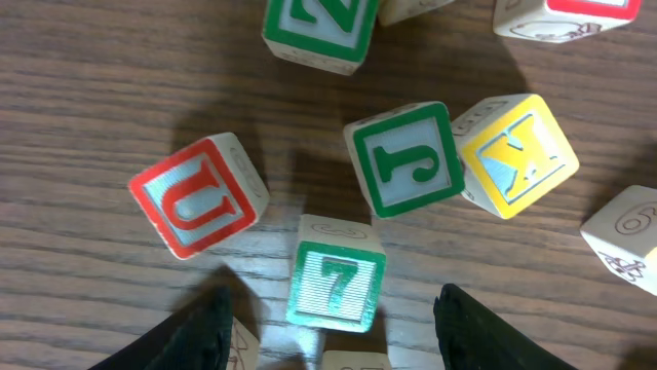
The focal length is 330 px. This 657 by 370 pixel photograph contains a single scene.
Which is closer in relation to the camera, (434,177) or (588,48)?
(434,177)

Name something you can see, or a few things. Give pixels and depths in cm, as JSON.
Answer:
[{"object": "yellow block", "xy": [517, 154], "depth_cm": 10.5}]

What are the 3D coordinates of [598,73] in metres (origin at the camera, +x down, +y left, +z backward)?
(-0.045, -0.107, -0.131)

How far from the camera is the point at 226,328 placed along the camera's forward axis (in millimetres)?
93

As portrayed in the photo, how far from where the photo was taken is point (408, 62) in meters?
0.126

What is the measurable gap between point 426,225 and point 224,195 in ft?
0.273

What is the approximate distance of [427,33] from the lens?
4.91 inches

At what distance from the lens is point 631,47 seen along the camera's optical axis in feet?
0.426

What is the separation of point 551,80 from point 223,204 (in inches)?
5.22

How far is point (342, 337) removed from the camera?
0.488 ft

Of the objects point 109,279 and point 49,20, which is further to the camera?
point 109,279

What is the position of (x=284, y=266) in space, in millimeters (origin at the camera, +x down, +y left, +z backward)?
(34, 19, -141)

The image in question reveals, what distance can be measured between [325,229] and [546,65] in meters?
0.107

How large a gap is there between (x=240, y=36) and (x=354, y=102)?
0.158 feet

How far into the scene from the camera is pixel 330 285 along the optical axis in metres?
0.110

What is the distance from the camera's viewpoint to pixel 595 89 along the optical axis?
13.3 centimetres

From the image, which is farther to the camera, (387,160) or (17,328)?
(17,328)

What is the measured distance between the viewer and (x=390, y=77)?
12.7cm
